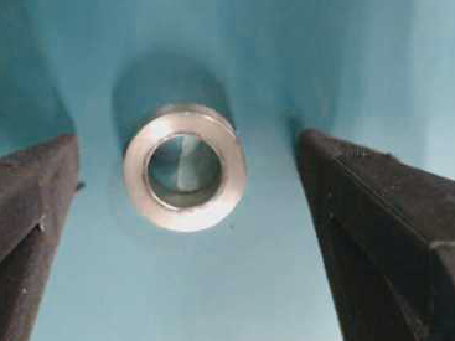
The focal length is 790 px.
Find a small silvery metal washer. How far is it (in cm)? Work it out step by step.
Position in the image: (184, 210)
Edges: (143, 215), (230, 123)
Apparent size = sqrt((230 - 143)^2 + (215 - 123)^2) = 127 px
True size ≈ 2.4 cm
Depth = focal length * true size / apparent size = 790 * 2.4 / 127 = 14.9 cm
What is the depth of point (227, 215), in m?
0.149
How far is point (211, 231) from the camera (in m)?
0.155
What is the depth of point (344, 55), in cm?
14.9
